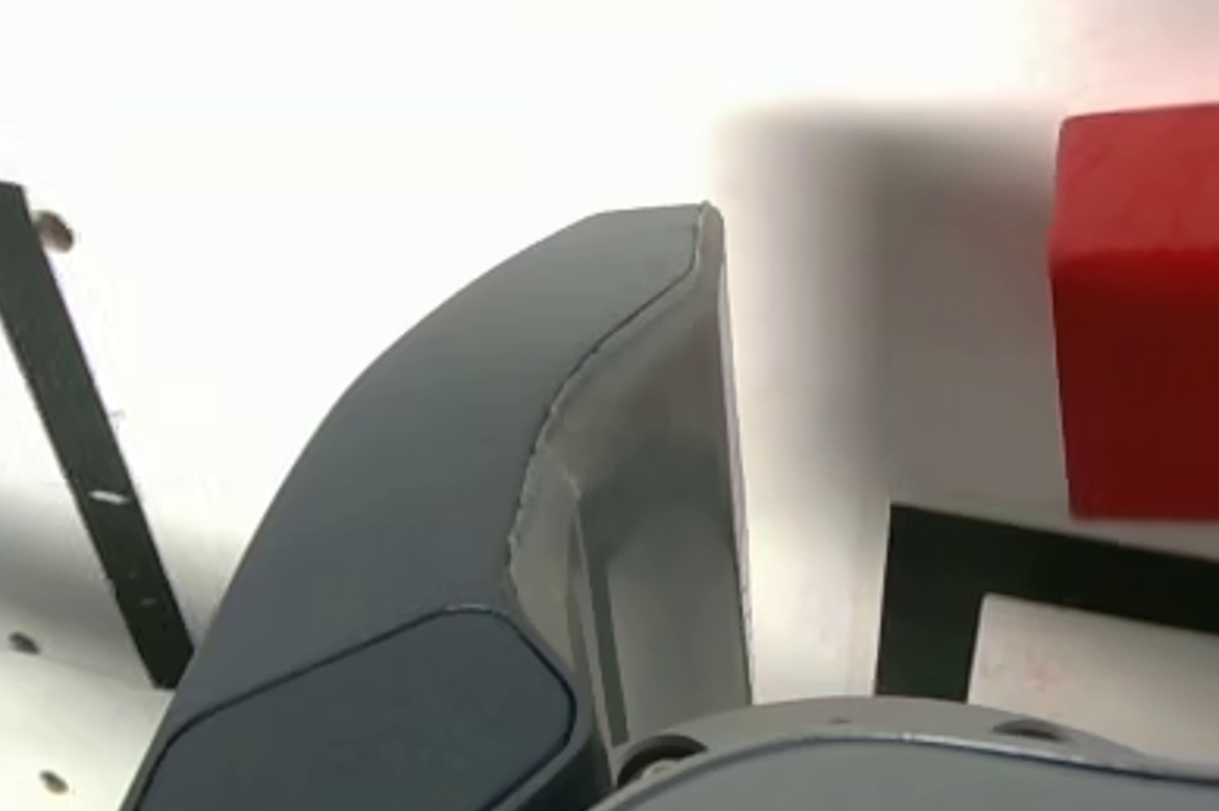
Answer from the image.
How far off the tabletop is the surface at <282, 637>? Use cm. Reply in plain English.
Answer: Its height is 12.3 centimeters.
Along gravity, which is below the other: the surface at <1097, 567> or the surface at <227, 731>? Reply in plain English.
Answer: The surface at <1097, 567> is lower.
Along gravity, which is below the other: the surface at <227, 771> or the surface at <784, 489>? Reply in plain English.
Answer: It's the surface at <784, 489>.
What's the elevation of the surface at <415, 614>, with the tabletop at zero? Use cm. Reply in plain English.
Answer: It's 12.0 centimeters up.
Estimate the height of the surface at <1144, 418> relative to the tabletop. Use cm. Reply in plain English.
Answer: Its height is 4.6 centimeters.
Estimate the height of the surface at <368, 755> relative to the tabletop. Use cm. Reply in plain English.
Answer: It's 12.9 centimeters up.
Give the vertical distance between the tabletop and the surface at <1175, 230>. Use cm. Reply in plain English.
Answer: It's 4.1 centimeters up.
